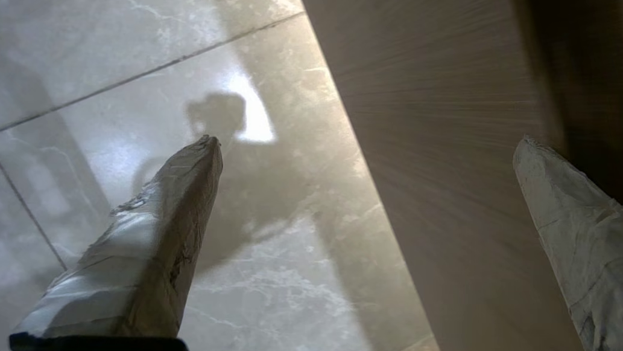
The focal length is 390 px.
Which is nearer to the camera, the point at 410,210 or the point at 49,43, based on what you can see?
the point at 410,210

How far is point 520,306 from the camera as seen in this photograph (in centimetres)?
19.0

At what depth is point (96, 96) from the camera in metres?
0.530

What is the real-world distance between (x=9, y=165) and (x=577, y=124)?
0.630 metres

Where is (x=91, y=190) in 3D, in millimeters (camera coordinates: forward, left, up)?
(548, 300, -21)

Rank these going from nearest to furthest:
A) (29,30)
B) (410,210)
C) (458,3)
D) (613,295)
(613,295) < (458,3) < (410,210) < (29,30)

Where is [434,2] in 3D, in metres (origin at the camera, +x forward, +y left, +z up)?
(0.148, -0.048, 0.068)

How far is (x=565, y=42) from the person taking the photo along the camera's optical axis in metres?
0.099

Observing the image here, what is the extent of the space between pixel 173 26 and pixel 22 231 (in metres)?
0.341

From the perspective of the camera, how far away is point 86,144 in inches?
21.15

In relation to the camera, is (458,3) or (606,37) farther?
(458,3)

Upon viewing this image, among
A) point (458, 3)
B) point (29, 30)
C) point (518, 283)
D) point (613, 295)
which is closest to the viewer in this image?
point (613, 295)

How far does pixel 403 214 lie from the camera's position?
1.067 ft

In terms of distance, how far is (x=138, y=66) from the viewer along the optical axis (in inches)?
20.94

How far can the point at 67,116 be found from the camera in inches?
20.79

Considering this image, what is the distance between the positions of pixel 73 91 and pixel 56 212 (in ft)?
0.540

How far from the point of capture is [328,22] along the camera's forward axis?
0.949ft

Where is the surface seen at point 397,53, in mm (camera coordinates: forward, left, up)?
(200, -45, 64)

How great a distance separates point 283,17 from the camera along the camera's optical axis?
55.0 centimetres

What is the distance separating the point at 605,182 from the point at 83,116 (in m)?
0.580

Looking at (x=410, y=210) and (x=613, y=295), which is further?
(x=410, y=210)

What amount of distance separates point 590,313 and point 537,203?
32mm

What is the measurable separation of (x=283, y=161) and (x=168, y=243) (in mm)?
498
